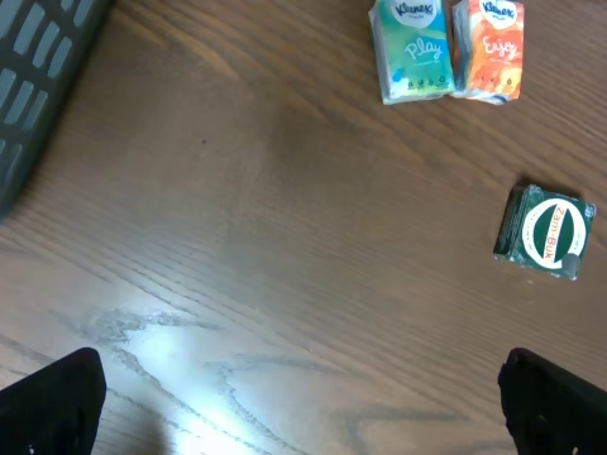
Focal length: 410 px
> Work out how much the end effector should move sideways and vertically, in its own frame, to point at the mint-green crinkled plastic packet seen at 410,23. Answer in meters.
right by 0.082 m, up by 0.076 m
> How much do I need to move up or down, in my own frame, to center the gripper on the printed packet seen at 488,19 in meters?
up by 0.079 m
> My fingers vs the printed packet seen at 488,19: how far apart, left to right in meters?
right by 0.141 m
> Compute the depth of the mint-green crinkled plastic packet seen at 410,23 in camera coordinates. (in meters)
0.299 m
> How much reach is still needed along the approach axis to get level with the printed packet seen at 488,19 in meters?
0.269 m
